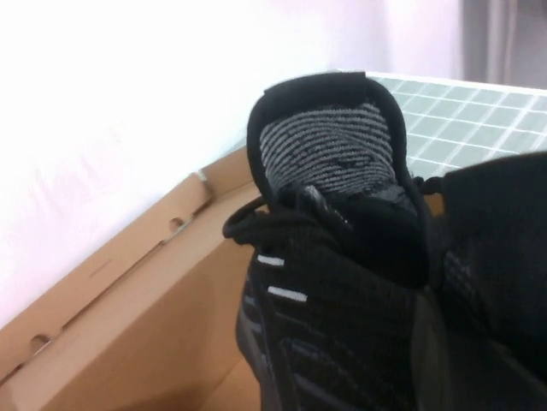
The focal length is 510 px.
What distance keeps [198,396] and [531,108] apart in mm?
511

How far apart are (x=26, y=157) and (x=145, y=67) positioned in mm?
173

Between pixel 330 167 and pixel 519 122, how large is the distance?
21.28 inches

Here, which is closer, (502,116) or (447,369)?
(447,369)

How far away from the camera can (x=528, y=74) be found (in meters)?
1.183

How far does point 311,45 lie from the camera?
0.813m

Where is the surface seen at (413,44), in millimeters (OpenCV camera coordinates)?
(280, -331, 1018)

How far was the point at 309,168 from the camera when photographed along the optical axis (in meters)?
0.167

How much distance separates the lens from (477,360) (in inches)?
3.10

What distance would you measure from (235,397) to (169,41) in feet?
1.381

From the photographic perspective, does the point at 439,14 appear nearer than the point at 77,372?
No

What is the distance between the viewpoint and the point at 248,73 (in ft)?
2.422

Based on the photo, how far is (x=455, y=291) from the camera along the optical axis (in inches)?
4.03

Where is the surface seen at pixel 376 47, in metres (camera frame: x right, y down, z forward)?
(0.191, -0.298, 0.936)

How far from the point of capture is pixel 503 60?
1141mm

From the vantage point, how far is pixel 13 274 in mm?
577

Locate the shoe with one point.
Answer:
[333,283]
